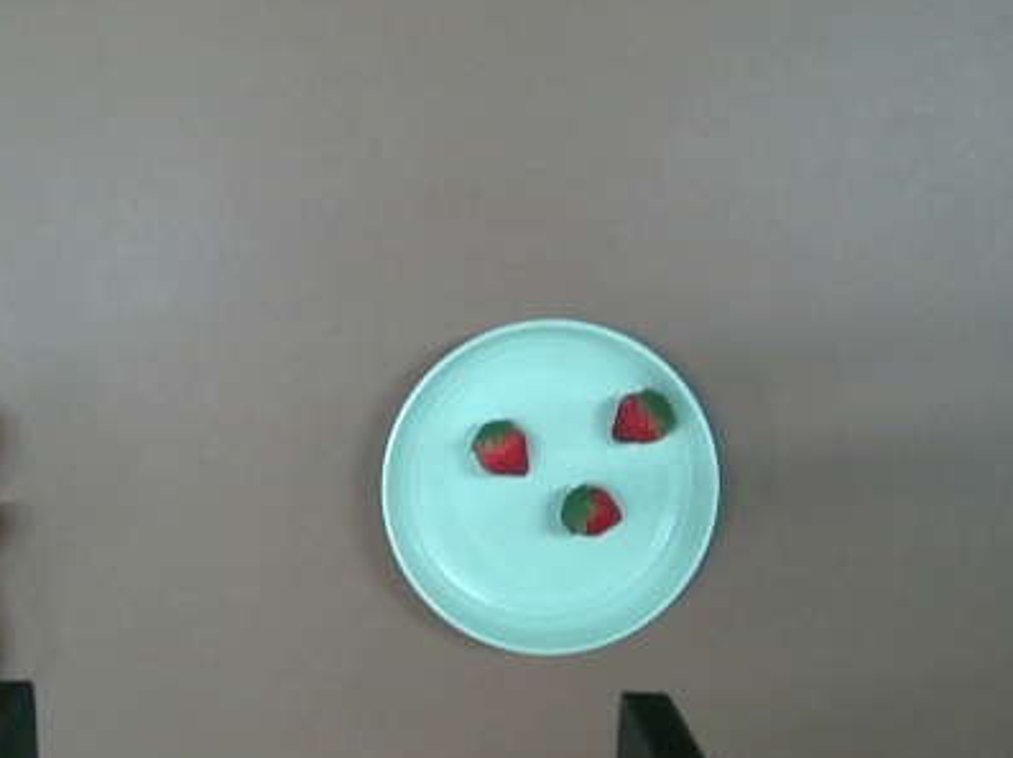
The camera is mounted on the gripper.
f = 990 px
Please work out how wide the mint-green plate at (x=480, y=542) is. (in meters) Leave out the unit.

0.198

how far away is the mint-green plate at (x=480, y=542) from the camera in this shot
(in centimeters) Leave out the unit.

60.6

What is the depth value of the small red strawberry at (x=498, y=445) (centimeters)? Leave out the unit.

57.6

